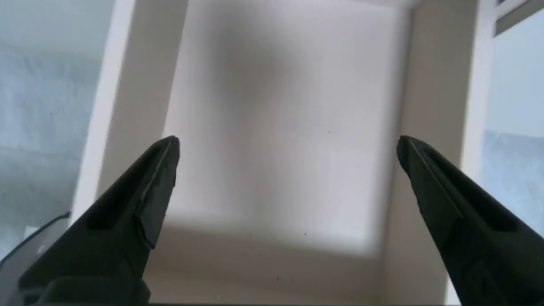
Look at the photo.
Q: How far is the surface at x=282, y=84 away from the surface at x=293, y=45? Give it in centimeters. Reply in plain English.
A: The vector from the surface at x=282, y=84 to the surface at x=293, y=45 has a length of 5.4 cm.
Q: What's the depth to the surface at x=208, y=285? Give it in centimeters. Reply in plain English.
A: The distance between the lens and the surface at x=208, y=285 is 37.2 cm.
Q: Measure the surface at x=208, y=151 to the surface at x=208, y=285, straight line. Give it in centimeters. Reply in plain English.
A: The vector from the surface at x=208, y=151 to the surface at x=208, y=285 has a length of 17.2 cm.
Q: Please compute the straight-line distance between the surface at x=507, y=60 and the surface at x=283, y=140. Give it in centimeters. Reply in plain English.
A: Between the surface at x=507, y=60 and the surface at x=283, y=140, the distance is 26.7 cm.
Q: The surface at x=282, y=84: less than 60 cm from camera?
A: yes
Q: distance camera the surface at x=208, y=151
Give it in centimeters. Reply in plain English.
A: The surface at x=208, y=151 has a depth from the camera of 39.3 cm.
